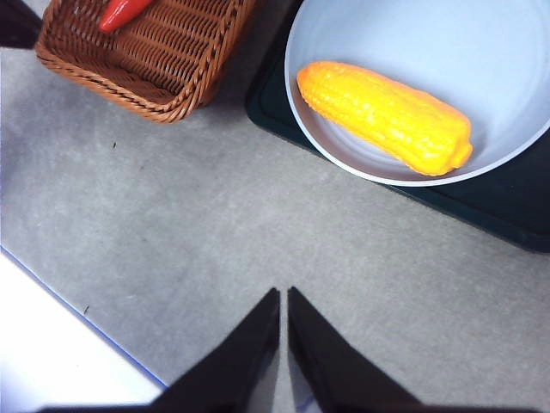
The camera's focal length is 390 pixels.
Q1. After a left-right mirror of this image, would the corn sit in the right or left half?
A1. Left

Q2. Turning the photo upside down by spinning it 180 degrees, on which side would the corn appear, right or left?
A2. Left

